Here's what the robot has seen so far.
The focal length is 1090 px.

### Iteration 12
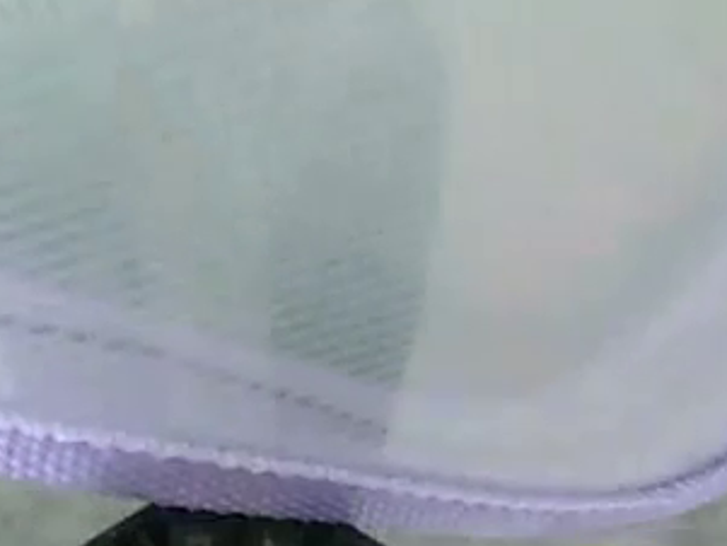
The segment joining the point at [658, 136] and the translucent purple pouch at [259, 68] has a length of 40 millimetres.
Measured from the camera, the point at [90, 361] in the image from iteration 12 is 121 millimetres away.
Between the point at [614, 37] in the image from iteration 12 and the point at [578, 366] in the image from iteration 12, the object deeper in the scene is the point at [578, 366] in the image from iteration 12.

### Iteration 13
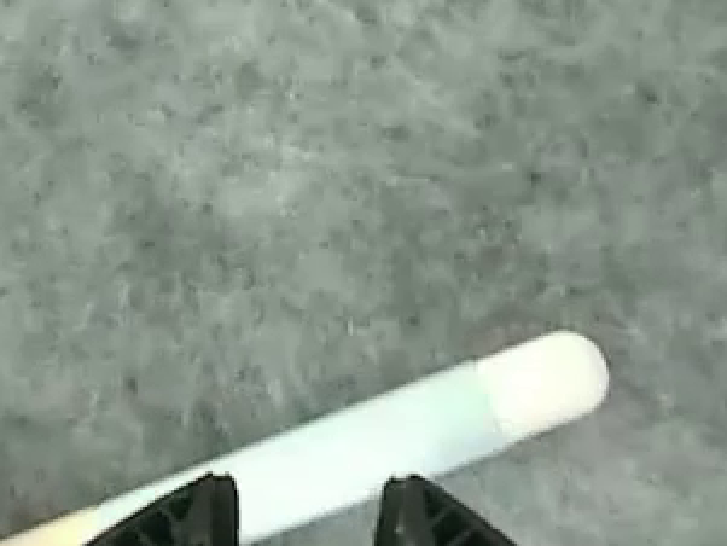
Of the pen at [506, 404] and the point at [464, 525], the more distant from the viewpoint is the pen at [506, 404].
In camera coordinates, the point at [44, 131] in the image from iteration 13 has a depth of 152 millimetres.
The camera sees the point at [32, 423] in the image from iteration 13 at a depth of 154 millimetres.
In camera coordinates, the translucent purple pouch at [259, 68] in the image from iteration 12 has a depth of 105 millimetres.
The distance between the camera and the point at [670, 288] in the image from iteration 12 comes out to 119 millimetres.
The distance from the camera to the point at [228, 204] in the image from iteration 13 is 149 millimetres.
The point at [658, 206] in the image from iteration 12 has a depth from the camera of 114 millimetres.
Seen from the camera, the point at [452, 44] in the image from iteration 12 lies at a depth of 104 millimetres.
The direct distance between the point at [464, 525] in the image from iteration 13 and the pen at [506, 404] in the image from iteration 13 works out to 27 millimetres.
